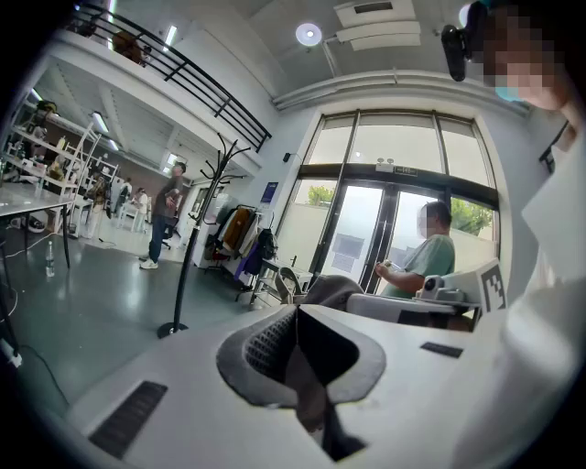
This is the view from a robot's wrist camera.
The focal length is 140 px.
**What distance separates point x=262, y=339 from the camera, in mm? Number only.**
91

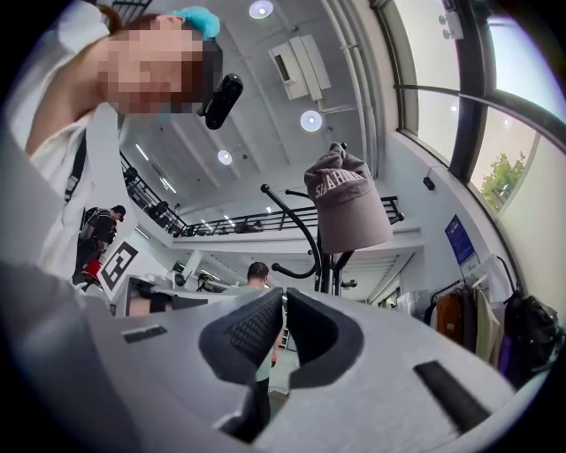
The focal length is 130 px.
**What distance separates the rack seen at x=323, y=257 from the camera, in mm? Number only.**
275

